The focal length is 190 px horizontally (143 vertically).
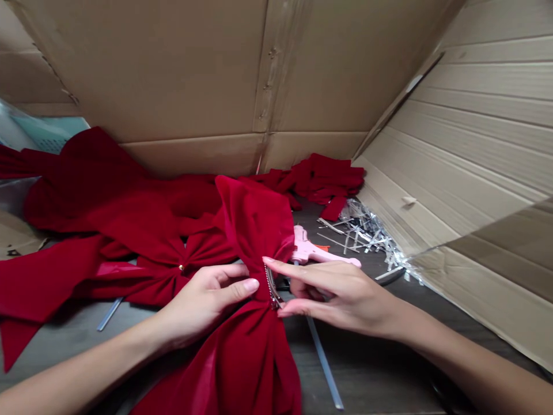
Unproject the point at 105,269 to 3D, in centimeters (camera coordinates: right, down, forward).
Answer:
(-23.2, 11.5, 20.4)

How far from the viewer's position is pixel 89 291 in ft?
0.62

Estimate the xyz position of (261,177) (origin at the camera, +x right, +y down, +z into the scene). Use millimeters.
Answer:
(-42, -110, 516)

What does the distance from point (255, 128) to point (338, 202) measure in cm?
29.9

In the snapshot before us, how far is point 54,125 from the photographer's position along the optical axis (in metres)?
0.26

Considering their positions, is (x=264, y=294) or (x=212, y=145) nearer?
(x=264, y=294)

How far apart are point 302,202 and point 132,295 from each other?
431mm

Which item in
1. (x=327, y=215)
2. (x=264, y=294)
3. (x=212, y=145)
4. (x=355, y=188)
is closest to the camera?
(x=264, y=294)

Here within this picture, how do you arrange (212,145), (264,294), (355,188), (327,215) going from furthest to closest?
(355,188) > (327,215) > (212,145) > (264,294)

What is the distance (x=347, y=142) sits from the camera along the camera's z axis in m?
0.54

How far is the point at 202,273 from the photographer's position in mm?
191

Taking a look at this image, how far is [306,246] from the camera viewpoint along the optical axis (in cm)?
34.0

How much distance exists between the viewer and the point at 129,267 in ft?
0.72

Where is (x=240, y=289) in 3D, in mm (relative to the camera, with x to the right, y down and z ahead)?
(-37, 114, 191)

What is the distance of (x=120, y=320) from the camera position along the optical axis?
0.20m

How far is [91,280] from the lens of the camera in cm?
18.7

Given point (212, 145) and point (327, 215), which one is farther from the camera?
point (327, 215)

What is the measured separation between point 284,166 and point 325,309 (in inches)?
18.28

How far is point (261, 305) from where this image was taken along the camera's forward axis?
0.19 metres

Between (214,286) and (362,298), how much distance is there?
132 millimetres

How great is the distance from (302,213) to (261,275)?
0.28 meters

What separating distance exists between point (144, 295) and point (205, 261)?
97 mm

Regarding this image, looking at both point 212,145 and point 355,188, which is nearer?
point 212,145
